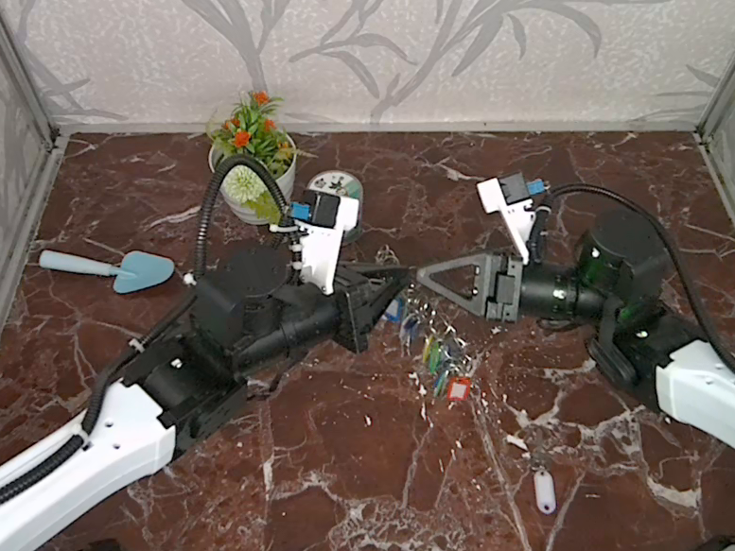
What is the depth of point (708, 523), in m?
0.828
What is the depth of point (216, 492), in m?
0.845
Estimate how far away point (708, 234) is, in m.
1.106
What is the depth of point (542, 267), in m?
0.688
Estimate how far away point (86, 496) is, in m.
0.494
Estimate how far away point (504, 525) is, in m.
0.823
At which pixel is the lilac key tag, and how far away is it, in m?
(545, 490), 0.849 m
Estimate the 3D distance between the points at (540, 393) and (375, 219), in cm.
36.2
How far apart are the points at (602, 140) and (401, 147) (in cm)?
35.9
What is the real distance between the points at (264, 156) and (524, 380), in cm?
48.1
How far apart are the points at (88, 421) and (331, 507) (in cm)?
42.9
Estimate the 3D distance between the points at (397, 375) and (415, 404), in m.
0.049
